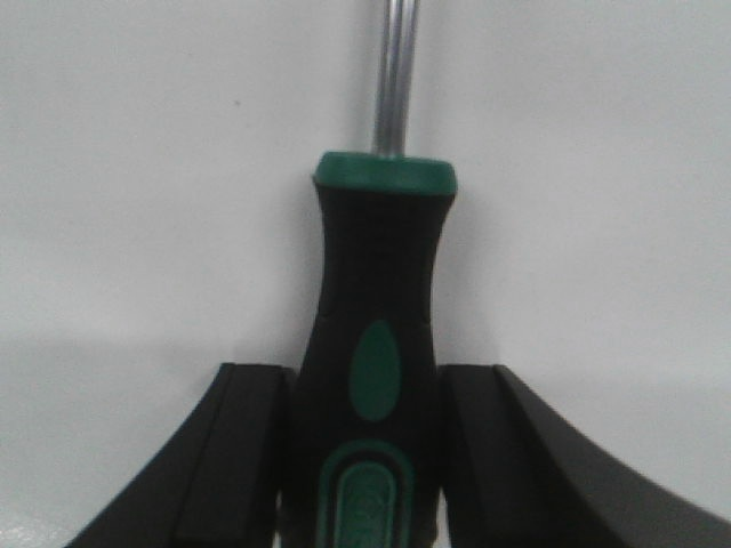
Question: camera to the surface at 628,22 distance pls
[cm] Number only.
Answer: 12

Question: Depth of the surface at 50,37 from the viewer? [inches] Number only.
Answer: 5

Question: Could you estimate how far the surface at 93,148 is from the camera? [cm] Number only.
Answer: 12

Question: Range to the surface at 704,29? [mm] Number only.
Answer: 116

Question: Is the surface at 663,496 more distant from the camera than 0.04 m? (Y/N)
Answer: Y.

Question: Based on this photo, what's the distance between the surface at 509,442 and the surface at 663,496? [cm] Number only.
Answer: 3

